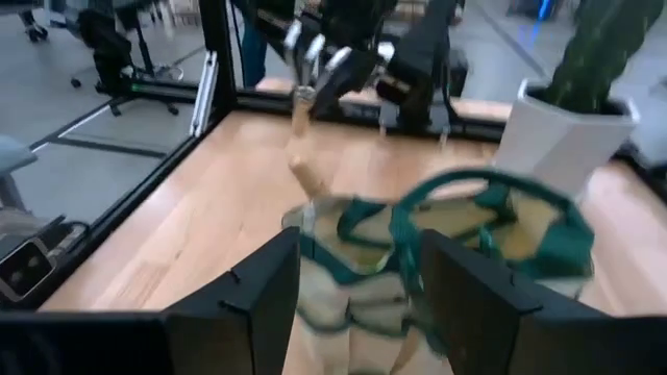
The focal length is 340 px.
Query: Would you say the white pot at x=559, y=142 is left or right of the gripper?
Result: right
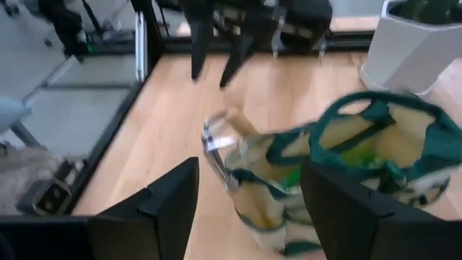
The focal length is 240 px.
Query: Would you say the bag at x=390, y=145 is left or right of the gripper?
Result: right
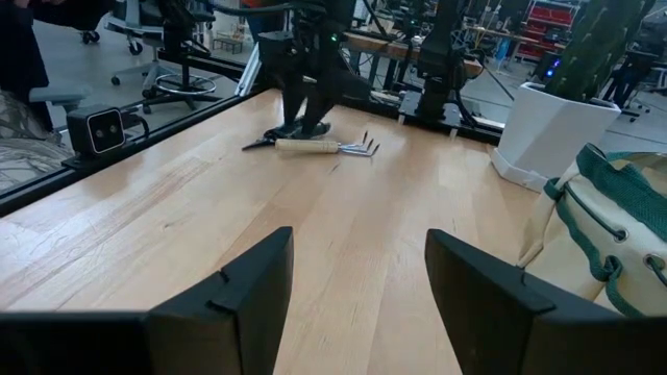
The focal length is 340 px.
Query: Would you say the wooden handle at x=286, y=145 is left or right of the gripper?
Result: left
